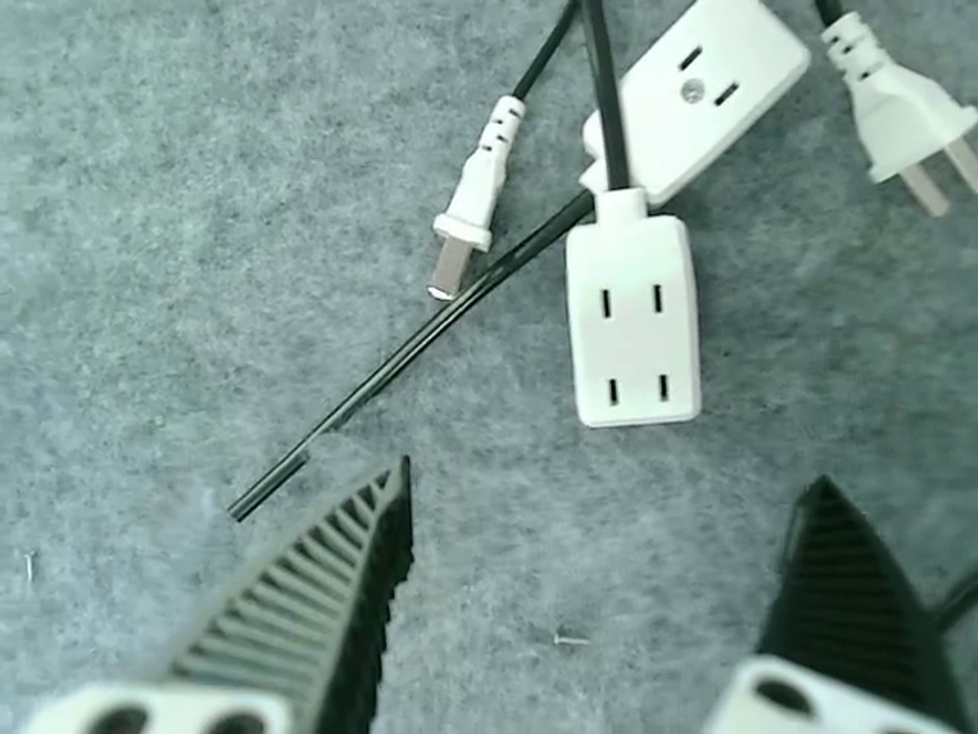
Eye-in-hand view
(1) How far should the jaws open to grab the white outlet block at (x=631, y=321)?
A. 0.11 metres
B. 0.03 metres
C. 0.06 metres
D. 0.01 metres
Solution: B
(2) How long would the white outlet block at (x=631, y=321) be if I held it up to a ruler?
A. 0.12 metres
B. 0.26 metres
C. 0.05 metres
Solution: C
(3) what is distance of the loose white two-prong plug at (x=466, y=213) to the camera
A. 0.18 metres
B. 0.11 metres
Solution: A
